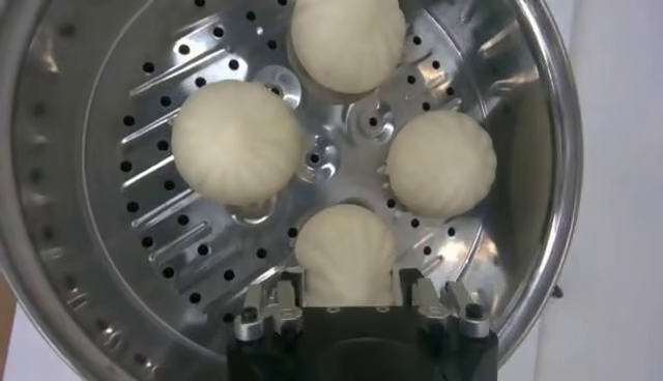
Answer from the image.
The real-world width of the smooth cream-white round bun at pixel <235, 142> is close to 7.0 cm.
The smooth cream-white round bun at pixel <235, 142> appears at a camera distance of 18.2 cm.
